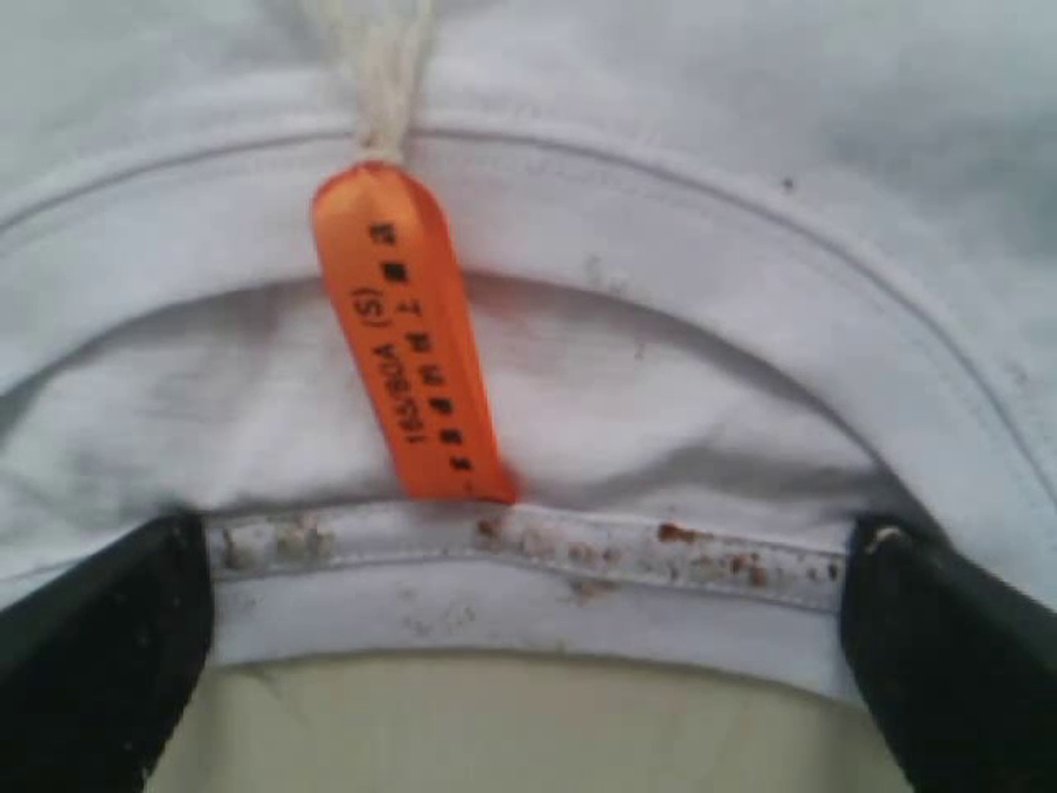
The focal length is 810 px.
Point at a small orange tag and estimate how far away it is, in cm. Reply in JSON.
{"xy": [387, 256], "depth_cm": 8.6}
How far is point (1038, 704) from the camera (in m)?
0.079
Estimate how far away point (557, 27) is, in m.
0.097
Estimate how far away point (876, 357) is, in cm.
10.8
